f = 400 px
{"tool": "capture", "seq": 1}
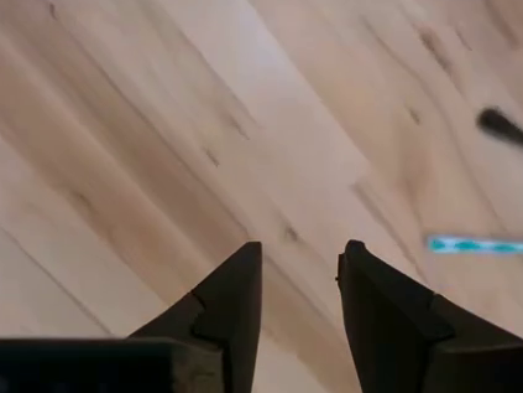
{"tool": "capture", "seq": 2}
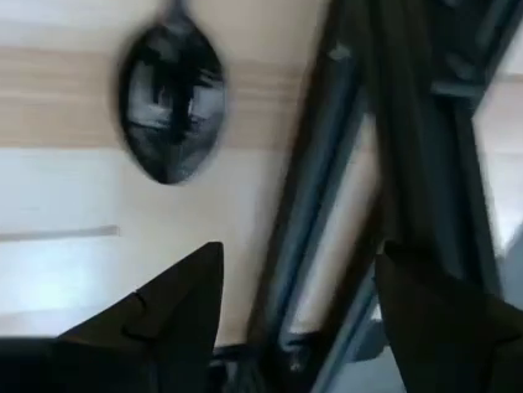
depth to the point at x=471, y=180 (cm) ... 10.1
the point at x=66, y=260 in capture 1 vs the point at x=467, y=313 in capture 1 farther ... point at x=66, y=260 in capture 1
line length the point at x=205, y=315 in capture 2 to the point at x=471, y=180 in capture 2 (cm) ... 7.3
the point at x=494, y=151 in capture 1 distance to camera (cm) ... 28.7
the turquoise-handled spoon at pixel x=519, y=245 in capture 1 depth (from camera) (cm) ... 30.2
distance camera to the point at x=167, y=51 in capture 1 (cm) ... 24.9
